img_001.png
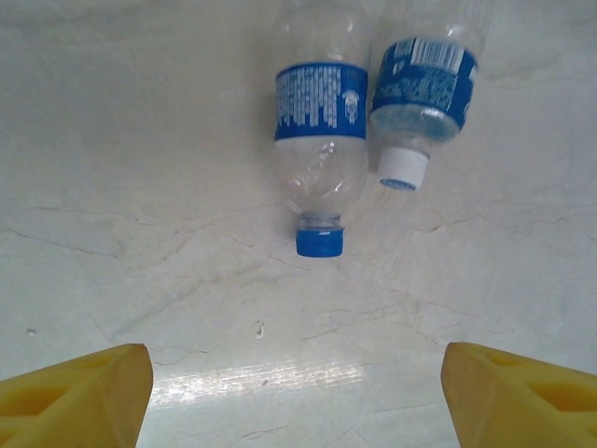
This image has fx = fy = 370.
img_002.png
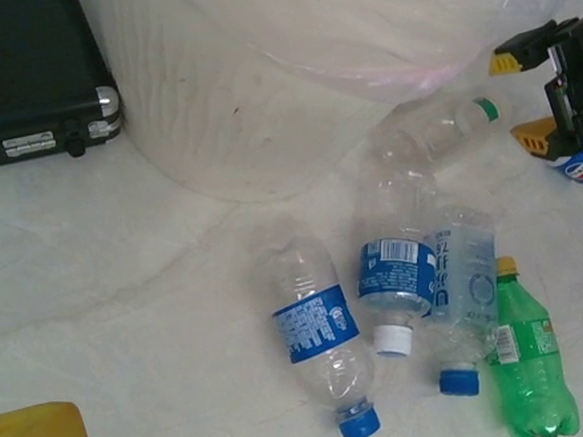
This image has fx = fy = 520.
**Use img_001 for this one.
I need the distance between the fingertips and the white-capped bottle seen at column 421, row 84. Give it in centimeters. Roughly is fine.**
The white-capped bottle seen at column 421, row 84 lies roughly 19 cm from the fingertips.

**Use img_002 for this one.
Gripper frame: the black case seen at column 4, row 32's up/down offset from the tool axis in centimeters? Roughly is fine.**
On the wrist cam picture, the black case seen at column 4, row 32 is away from where the fingers aim, vertically, by 4 cm up.

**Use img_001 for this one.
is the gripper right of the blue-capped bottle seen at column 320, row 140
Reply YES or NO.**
NO

